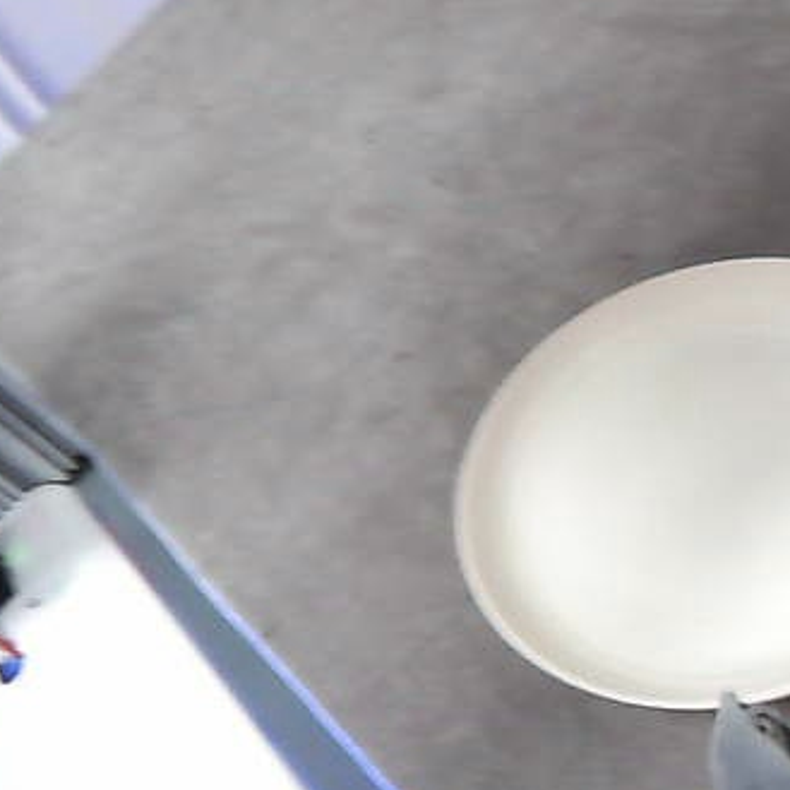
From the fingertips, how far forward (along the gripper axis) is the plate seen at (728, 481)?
29.8 centimeters.
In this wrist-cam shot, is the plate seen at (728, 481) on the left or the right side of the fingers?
Right.
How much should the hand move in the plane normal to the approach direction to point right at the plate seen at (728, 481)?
Right: 14.7 centimeters, down: 7.4 centimeters.
